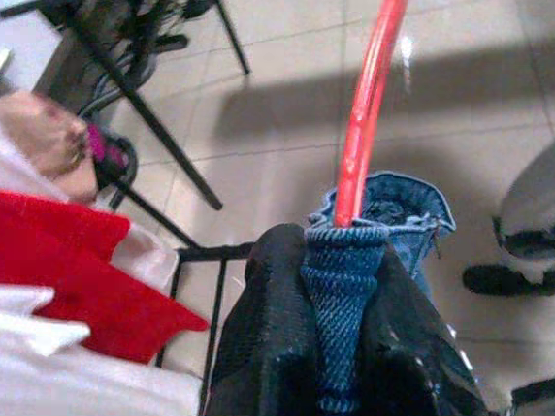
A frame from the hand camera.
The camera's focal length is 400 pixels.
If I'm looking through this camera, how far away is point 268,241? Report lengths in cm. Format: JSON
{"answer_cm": 8.0}

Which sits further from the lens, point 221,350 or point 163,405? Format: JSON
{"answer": "point 163,405"}

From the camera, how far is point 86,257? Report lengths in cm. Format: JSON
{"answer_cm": 55.5}

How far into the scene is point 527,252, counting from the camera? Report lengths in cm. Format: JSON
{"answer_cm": 57.4}

